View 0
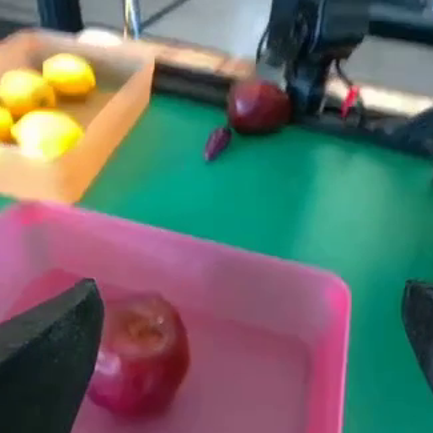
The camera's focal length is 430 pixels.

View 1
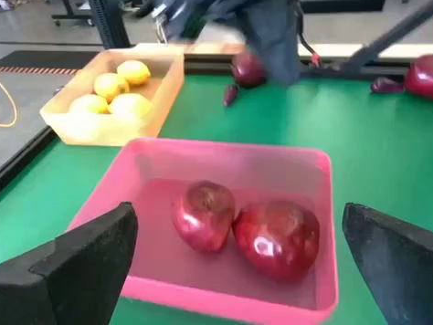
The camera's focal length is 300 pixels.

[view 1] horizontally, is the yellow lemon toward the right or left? left
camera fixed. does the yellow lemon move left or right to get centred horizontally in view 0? right
